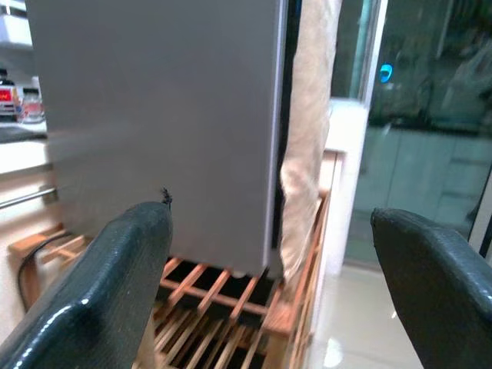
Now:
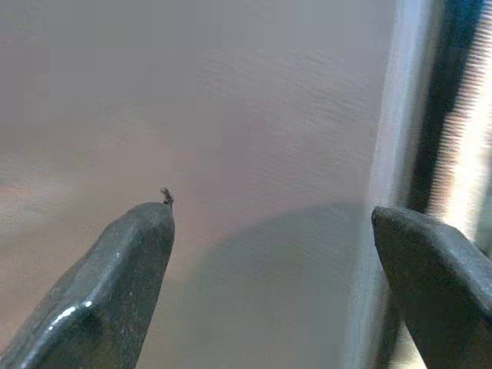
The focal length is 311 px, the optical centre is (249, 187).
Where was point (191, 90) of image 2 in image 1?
[170, 42]
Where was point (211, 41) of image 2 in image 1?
[175, 24]
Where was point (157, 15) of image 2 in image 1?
[158, 16]
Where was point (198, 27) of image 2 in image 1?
[171, 19]
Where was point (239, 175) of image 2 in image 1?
[187, 74]
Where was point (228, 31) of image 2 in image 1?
[180, 20]
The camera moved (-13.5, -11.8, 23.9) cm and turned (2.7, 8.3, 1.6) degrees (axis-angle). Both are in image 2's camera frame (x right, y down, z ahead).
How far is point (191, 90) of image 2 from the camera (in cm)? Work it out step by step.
Same point in image 1: (170, 42)
Lens distortion: small
Without the rotation = (170, 42) rotated by (-2.7, -8.3, -1.6) degrees = (118, 56)
Disparity in x = 118 - 191 = -73 px
Pixels from centre = 118 - 249 = -131 px
Depth = (focal length * move right - pixels from centre * move ahead) / disparity = (311 * (-13.5) - (-131) * 23.9) / (-73) = (-4198.5 - (-3130.9)) / (-73) = -1067.6 / (-73) = 14.6 cm
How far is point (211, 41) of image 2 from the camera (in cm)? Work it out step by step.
Same point in image 1: (175, 24)
Lens distortion: small
Without the rotation = (175, 24) rotated by (-2.7, -8.3, -1.6) degrees = (123, 38)
Disparity in x = 123 - 211 = -88 px
Pixels from centre = 123 - 249 = -126 px
Depth = (focal length * move right - pixels from centre * move ahead) / disparity = (311 * (-13.5) - (-126) * 23.9) / (-88) = (-4198.5 - (-3011.4)) / (-88) = -1187.1 / (-88) = 13.5 cm
